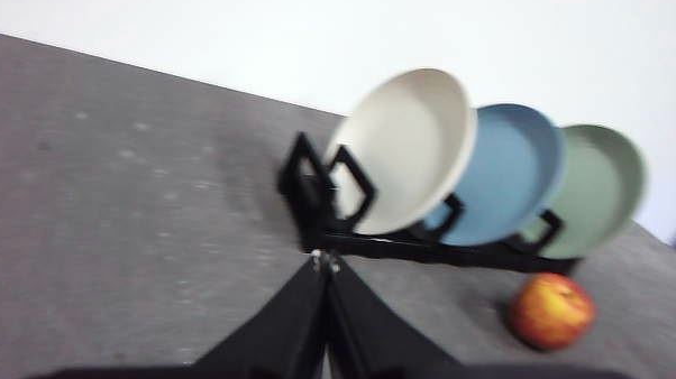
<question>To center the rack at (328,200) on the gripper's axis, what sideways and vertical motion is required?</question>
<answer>Right: 2 mm and down: 131 mm</answer>
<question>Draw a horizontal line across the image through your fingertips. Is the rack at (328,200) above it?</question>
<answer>Yes</answer>
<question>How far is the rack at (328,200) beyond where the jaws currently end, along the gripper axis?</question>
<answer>Approximately 340 mm</answer>
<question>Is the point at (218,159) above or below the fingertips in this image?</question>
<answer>Above</answer>
